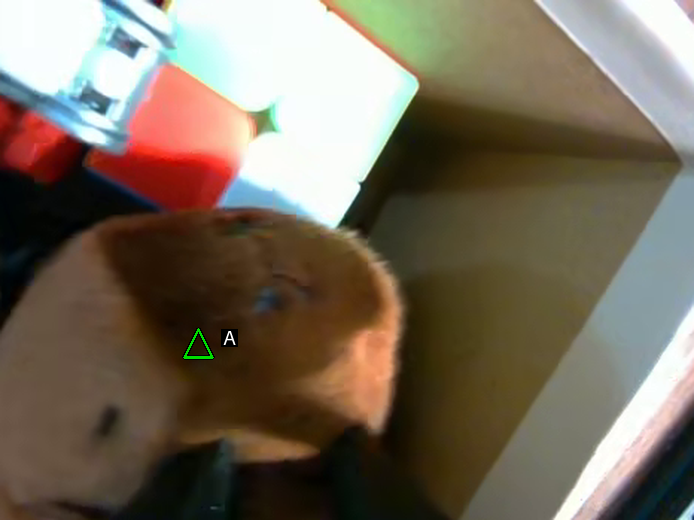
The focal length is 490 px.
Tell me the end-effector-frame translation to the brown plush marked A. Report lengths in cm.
Left 1.0 cm, up 3.3 cm, back 1.4 cm
